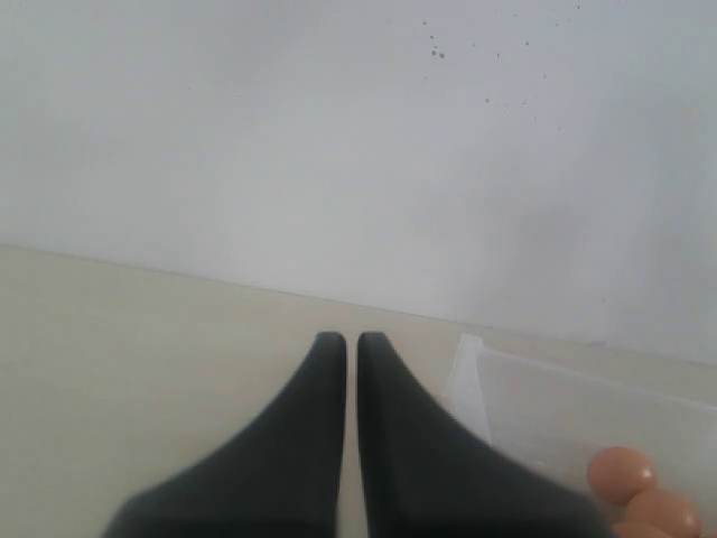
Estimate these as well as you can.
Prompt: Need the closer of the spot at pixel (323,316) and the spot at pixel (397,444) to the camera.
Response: the spot at pixel (397,444)

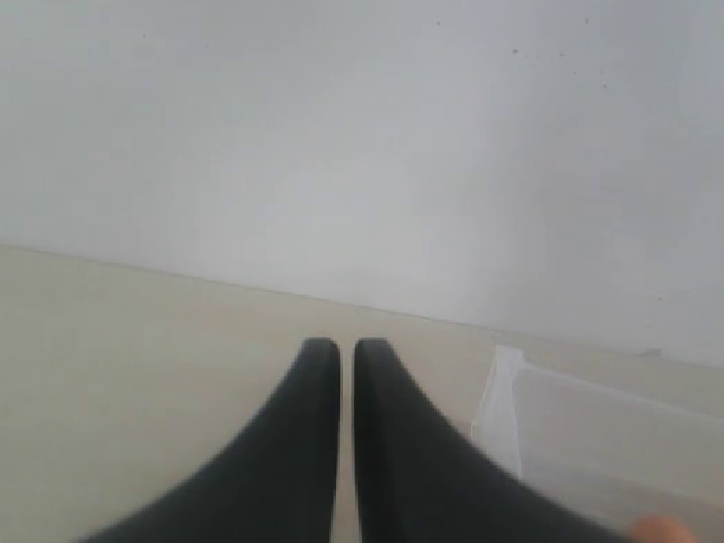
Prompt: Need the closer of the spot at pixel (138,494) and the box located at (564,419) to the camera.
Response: the spot at pixel (138,494)

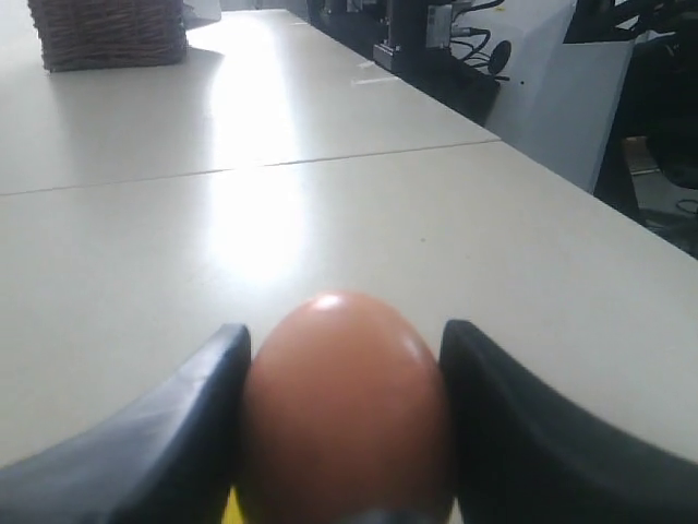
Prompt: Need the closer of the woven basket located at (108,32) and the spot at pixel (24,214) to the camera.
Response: the spot at pixel (24,214)

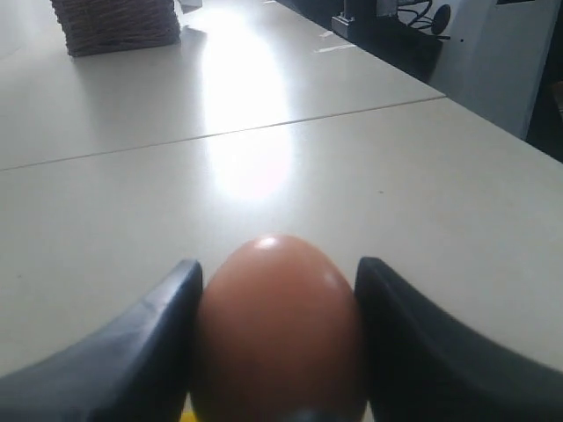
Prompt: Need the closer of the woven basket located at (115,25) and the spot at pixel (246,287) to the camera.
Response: the spot at pixel (246,287)

